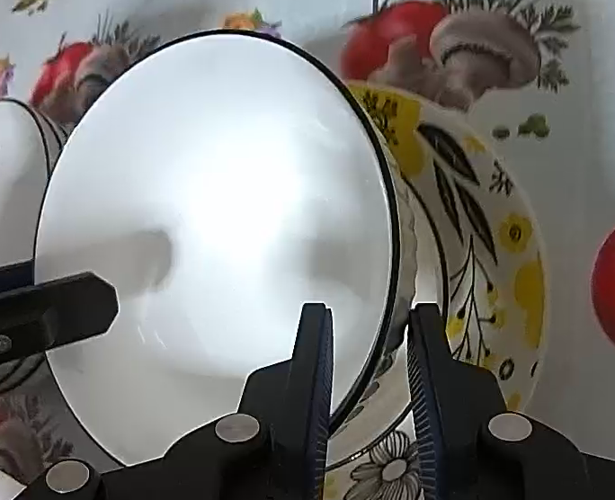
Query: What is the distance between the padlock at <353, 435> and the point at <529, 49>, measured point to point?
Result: No padlock in this image
